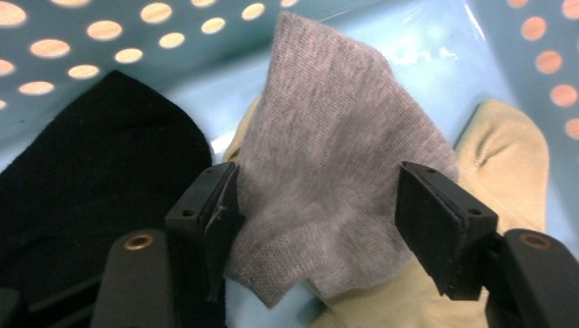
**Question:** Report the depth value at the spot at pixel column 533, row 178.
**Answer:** ~0.124 metres

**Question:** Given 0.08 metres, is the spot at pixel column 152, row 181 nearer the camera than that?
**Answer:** nope

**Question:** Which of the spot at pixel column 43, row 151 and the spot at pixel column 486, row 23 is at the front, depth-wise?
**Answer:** the spot at pixel column 43, row 151

